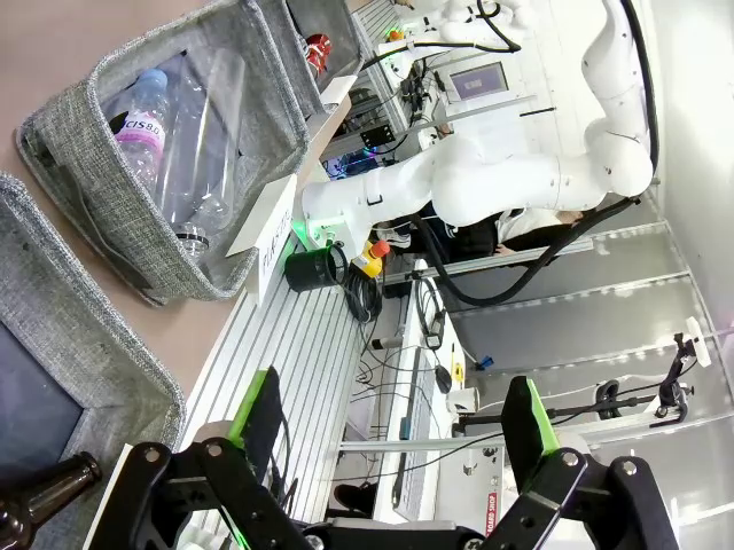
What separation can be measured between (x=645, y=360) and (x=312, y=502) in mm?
2748

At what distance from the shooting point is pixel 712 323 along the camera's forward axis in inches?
93.30

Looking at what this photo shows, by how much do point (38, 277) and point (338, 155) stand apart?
6.189 ft

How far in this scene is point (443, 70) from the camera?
2436 millimetres

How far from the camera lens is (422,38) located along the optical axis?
1.608 meters

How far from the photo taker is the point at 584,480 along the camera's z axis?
8.8 cm

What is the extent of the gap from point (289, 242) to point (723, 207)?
2.899 metres

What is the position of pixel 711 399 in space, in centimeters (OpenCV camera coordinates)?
(240.4, 82.6, 209.5)

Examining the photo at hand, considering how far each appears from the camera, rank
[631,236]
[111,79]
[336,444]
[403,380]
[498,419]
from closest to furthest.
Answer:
[111,79]
[336,444]
[403,380]
[498,419]
[631,236]

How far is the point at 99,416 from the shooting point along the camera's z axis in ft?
0.898

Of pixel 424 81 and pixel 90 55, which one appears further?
pixel 424 81

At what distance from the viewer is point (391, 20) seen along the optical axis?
213.6 cm

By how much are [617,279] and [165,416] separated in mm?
3455

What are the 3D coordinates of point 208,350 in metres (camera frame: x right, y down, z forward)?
(-0.169, 0.074, 0.418)

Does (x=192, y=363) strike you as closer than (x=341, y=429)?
Yes

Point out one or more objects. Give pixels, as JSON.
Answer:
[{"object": "grey basket", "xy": [172, 219]}]

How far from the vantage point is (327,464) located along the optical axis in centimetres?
82.6

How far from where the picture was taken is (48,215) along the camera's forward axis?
267mm
